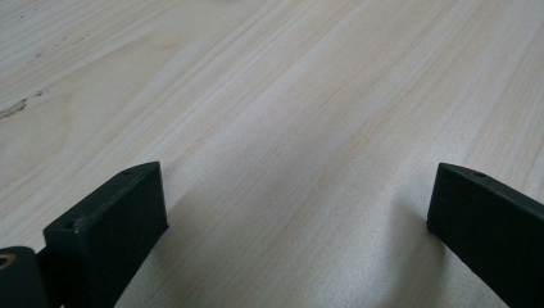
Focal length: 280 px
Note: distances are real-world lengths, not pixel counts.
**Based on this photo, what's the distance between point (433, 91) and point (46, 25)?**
19.5 centimetres.

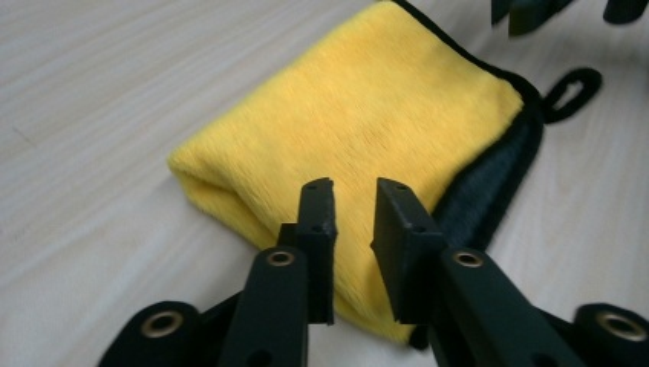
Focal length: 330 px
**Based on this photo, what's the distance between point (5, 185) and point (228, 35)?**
15.8 centimetres.

